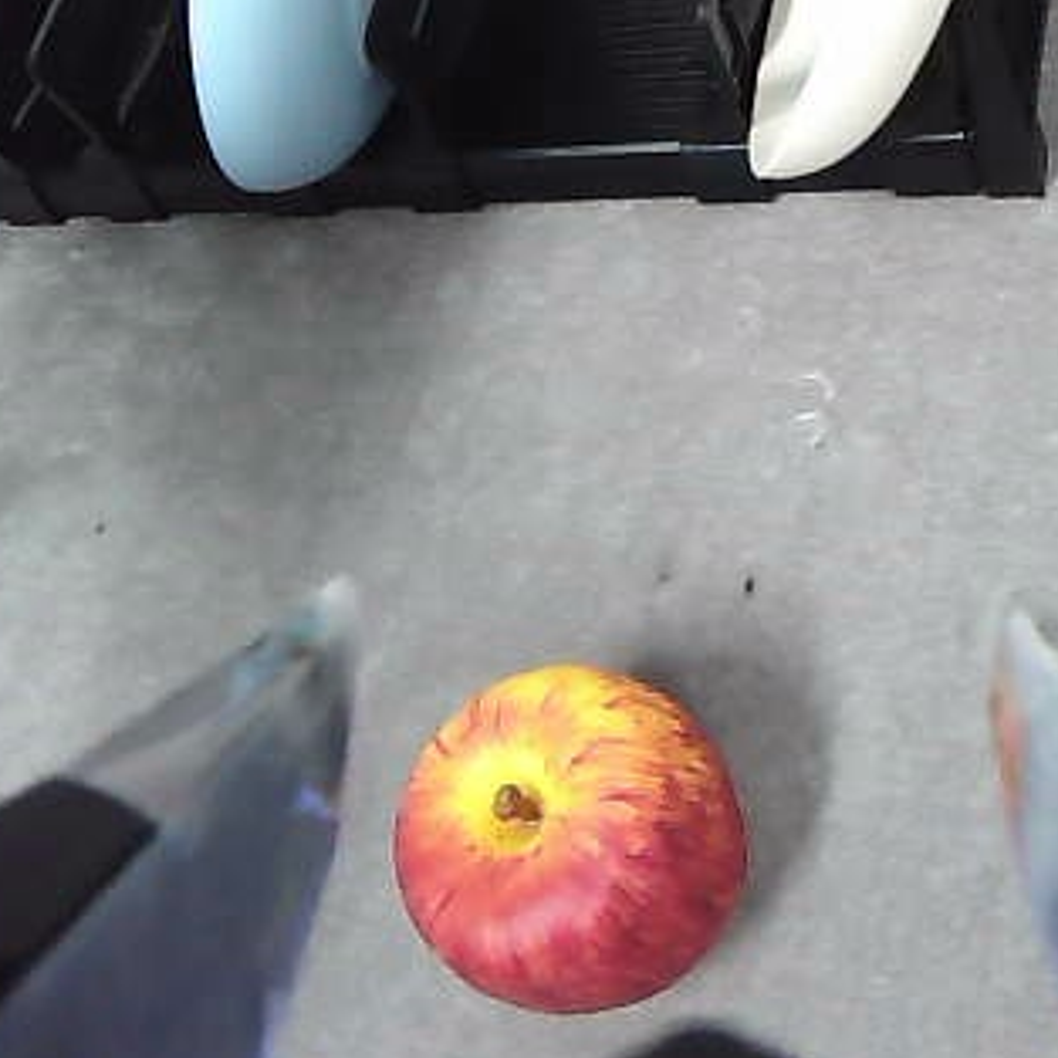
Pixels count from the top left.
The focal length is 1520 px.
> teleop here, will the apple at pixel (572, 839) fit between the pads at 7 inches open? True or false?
true
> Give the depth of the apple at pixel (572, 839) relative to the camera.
306 millimetres
